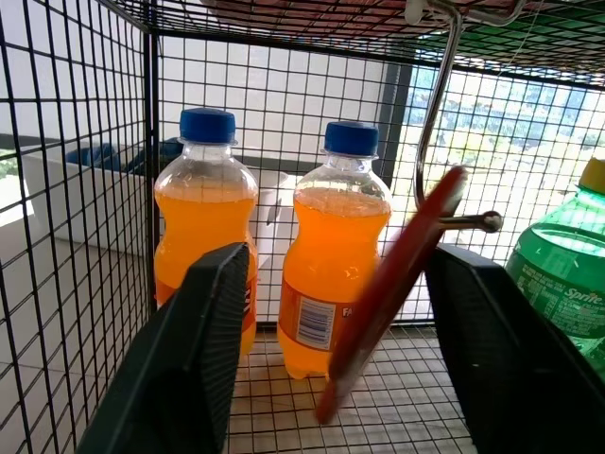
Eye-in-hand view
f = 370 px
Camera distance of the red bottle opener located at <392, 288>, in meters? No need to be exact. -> Around 0.08 meters
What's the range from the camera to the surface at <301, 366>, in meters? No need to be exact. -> Around 0.24 meters
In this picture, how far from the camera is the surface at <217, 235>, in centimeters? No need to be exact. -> Around 21 centimeters
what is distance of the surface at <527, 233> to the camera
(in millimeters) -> Around 226 millimeters
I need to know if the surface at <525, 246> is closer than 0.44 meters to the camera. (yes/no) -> Yes
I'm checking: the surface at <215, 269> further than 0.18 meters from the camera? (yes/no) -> No
